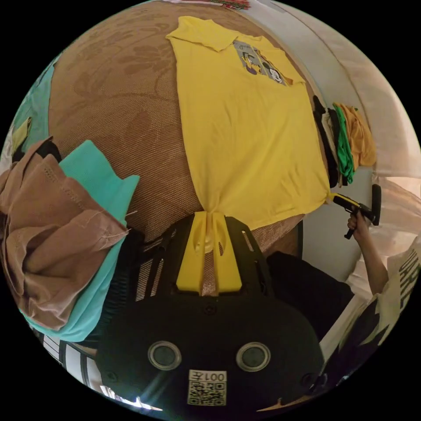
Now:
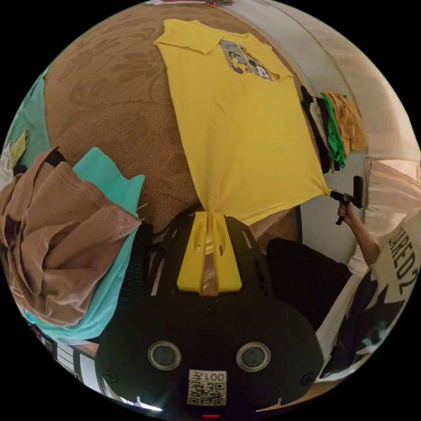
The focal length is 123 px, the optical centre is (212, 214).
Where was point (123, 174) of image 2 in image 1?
[116, 173]
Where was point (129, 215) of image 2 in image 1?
[114, 223]
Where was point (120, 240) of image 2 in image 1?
[103, 251]
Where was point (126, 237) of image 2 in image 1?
[110, 248]
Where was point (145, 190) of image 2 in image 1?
[139, 193]
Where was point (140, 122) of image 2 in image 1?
[141, 117]
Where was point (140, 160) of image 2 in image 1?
[137, 158]
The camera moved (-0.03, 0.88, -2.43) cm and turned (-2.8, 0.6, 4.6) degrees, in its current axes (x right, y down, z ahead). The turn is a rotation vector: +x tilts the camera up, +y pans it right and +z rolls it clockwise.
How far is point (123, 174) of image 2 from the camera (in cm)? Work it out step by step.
Match in image 1: (116, 173)
Lens distortion: too large to triangulate
Depth by eye ≈ 15.0 cm
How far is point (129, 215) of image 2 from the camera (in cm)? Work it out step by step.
Match in image 1: (114, 223)
Lens distortion: too large to triangulate
Depth by eye ≈ 12.4 cm
